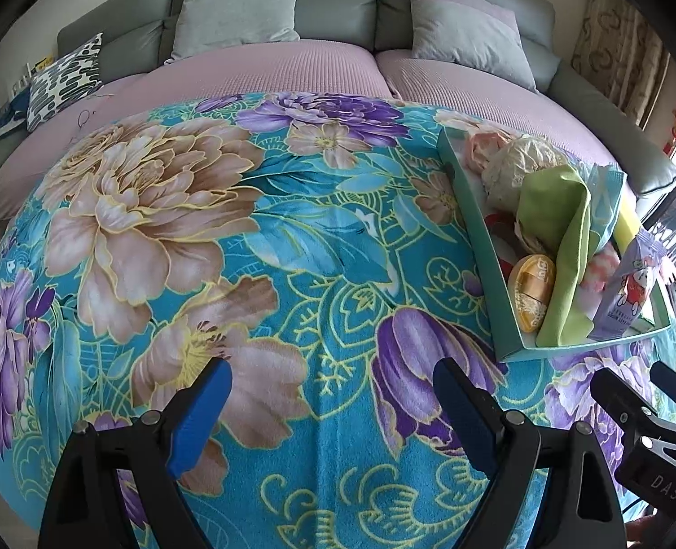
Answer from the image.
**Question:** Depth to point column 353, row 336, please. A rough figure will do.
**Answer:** 15 cm

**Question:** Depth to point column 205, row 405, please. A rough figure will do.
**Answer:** 8 cm

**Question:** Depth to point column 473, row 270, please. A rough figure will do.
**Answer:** 18 cm

